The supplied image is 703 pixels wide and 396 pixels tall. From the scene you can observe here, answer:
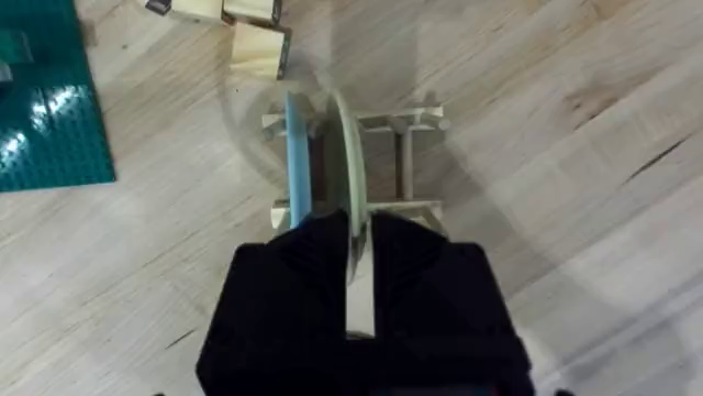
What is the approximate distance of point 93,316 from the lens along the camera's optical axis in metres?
0.32

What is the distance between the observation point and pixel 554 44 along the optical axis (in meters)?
0.29

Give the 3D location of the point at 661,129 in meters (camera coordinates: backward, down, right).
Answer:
(-0.305, -0.048, 0.232)

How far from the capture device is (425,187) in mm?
309

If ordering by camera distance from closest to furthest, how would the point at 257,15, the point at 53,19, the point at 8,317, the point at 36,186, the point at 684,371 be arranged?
1. the point at 257,15
2. the point at 53,19
3. the point at 36,186
4. the point at 8,317
5. the point at 684,371

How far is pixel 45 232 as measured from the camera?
1.004ft

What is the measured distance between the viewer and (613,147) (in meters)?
0.31

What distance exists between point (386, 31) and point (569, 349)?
0.31m

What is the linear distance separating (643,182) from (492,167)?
0.12m

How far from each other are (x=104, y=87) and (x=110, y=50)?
0.03m

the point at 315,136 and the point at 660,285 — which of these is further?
the point at 660,285

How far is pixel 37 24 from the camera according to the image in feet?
0.88

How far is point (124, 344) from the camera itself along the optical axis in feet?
1.09

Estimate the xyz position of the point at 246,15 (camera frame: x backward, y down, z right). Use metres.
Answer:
(-0.247, -0.109, -0.067)

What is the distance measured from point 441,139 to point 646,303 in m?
0.23

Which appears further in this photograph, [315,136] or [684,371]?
[684,371]

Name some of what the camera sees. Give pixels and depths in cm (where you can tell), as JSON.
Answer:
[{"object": "green studded baseplate", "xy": [40, 110], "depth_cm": 28.1}, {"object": "pale cream plate", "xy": [350, 175]}]

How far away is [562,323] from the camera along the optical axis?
0.34 m
